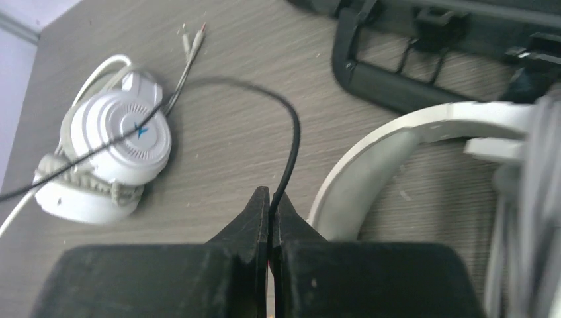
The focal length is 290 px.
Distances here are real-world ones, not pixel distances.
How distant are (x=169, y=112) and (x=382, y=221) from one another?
28.0cm

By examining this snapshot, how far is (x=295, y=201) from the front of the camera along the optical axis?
245mm

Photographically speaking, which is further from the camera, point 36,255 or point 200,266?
point 36,255

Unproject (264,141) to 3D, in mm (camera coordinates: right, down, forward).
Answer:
(-12, -20, 276)

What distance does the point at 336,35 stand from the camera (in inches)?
8.86

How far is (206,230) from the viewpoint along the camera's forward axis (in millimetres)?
285

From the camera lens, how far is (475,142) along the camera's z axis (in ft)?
0.434

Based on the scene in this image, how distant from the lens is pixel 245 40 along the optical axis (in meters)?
0.322

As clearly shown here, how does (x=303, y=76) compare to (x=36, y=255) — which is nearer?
(x=303, y=76)

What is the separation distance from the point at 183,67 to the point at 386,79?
0.862 ft

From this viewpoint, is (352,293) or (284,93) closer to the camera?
(352,293)

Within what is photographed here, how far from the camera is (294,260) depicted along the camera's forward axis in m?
0.035

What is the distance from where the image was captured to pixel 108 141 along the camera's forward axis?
0.259m

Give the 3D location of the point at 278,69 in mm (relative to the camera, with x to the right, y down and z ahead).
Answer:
(1, -94, 289)

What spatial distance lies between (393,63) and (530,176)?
14.8 cm

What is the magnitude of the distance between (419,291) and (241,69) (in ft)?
1.020

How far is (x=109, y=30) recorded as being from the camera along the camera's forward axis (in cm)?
49.5
